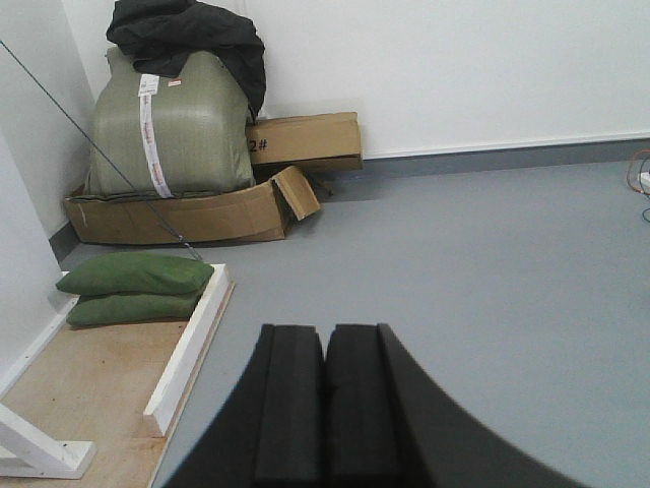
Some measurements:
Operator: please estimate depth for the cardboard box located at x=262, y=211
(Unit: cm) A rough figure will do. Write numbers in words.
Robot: One hundred ninety-six centimetres
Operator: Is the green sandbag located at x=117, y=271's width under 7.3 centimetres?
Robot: No
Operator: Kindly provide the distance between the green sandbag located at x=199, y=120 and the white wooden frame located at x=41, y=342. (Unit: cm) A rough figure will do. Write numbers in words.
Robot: Ninety-one centimetres
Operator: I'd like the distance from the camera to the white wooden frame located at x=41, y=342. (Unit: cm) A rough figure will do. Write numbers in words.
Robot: One hundred fifty-eight centimetres
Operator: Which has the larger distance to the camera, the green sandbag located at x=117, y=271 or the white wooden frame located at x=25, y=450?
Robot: The green sandbag
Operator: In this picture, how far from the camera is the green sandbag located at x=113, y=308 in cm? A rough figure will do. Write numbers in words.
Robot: One hundred sixty centimetres
